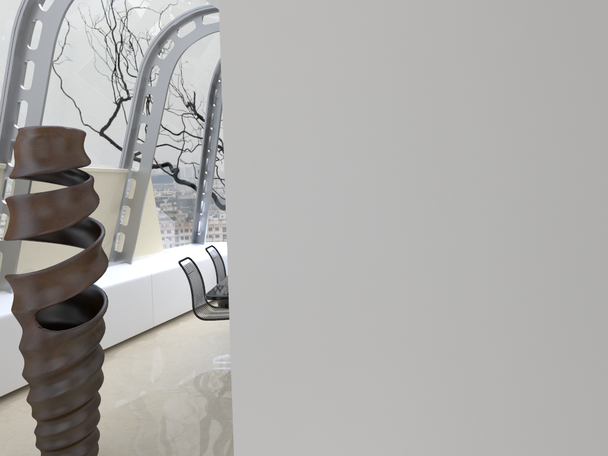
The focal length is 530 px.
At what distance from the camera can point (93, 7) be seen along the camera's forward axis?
4.34 m

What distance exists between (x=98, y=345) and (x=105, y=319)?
2100 mm

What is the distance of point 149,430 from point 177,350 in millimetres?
1651

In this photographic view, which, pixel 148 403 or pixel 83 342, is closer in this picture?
pixel 83 342

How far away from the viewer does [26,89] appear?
393 cm

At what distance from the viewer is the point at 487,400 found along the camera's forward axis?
0.85 feet

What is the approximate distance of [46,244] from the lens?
15.4ft

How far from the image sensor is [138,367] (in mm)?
4483

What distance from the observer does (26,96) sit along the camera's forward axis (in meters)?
3.94

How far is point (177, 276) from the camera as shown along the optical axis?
6.05 metres

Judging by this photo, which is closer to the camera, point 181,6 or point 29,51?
point 29,51

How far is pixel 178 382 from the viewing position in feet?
13.5

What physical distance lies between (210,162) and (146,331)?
243 cm

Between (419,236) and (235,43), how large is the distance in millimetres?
138

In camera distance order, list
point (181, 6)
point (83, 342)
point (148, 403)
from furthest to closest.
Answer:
point (181, 6) > point (148, 403) > point (83, 342)

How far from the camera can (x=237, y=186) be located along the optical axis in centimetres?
28

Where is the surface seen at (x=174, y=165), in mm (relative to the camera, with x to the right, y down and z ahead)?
(-1591, -761, 6458)

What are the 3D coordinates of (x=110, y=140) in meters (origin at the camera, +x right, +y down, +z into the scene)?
(-1.91, -0.87, 5.21)

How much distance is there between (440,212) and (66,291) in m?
2.67

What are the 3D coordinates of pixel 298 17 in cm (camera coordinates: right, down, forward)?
(0, -11, 27)

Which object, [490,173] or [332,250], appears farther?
[332,250]

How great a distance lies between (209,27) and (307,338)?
534 centimetres

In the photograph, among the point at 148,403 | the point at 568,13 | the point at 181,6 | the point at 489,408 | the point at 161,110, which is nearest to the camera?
the point at 568,13
